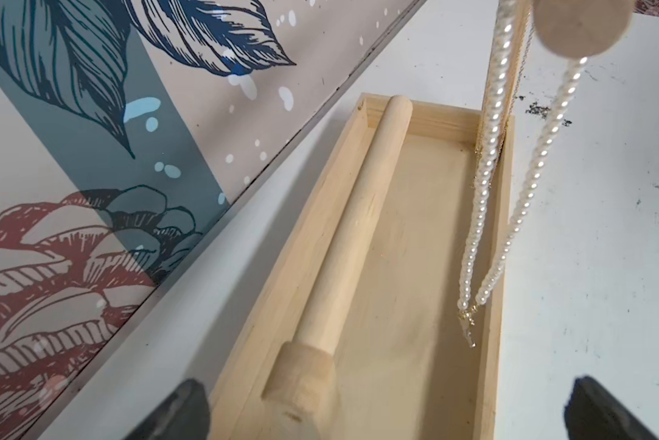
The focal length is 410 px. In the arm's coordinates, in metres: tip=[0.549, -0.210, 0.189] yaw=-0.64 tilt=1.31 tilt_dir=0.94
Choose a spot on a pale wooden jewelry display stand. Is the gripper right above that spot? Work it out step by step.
Pale wooden jewelry display stand: at (354, 389)
Spot straight below the gripper: below the image
Offset right in the image ~ -0.028 m
Offset up in the image ~ 0.065 m
Image right, in the arm's axes = (cos(yaw), sin(yaw)) = (cos(-0.64), sin(-0.64)) = (0.802, -0.597)
Image up, in the arm's axes = (-sin(yaw), cos(yaw)) = (0.597, 0.802)
Move = offset right * image right + offset up * image up = -0.028 * (0.802, -0.597) + 0.065 * (0.597, 0.802) = (0.016, 0.069) m
New position = tip + move = (0.549, -0.210) + (0.016, 0.069) = (0.565, -0.141) m
Length of the move = sqrt(0.016**2 + 0.069**2) = 0.071 m
Lined up (within 0.02 m)? 0.071 >= 0.02, so no
